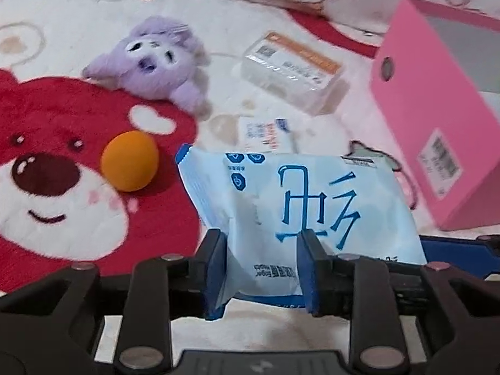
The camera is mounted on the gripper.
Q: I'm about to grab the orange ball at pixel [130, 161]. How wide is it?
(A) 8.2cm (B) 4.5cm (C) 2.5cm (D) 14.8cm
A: B
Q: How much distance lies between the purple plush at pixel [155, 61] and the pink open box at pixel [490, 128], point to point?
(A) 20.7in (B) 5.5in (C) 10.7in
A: C
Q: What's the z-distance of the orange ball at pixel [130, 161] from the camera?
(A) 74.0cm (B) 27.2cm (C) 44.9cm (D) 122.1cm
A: B
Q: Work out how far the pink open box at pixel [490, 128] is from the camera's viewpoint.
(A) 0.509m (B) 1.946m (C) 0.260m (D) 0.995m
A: C
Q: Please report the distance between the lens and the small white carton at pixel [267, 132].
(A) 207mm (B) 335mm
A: B
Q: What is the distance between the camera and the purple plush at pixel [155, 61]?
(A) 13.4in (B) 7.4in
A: A
